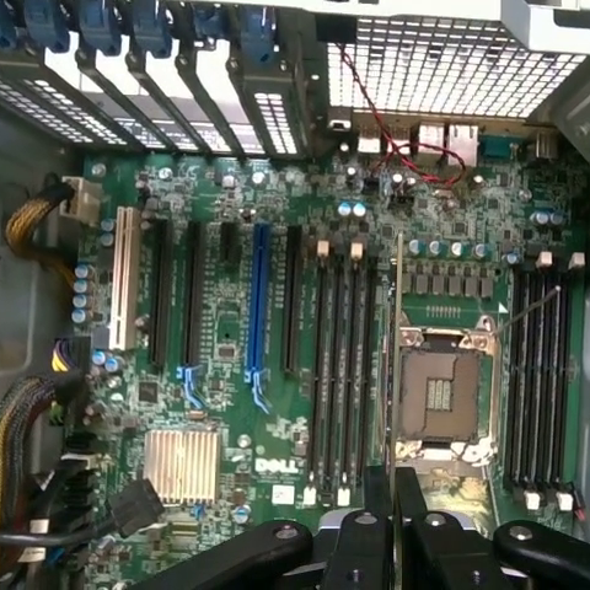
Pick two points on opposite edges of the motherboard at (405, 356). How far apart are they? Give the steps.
Real size ≈ 30.4 cm
Endpoints: (90, 372), (580, 348)
Size in the image = √((580 - 90)² + (372 - 348)²) = 491 px
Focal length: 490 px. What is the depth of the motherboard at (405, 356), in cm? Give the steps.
Distance = focal length × real size / size in the image = 490 × 30.4 / 491 = 30.3 cm
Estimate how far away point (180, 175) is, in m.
0.304
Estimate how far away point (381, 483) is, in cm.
13.6
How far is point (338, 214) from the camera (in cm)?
30.7
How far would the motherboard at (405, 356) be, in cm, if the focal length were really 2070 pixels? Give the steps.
Distance = focal length × real size / size in the image = 2070 × 30.4 / 491 = 128.2 cm
